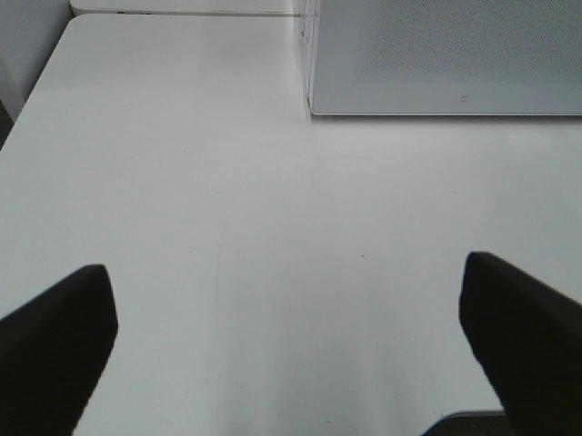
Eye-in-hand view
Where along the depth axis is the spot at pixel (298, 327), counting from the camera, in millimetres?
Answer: 380 mm.
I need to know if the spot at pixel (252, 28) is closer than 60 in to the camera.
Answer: Yes.
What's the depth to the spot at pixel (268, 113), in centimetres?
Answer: 56.7 cm.
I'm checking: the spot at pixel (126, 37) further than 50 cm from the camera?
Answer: Yes.
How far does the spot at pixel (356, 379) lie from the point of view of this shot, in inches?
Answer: 13.9 in.
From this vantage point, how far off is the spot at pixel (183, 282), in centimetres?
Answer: 40.6 cm.
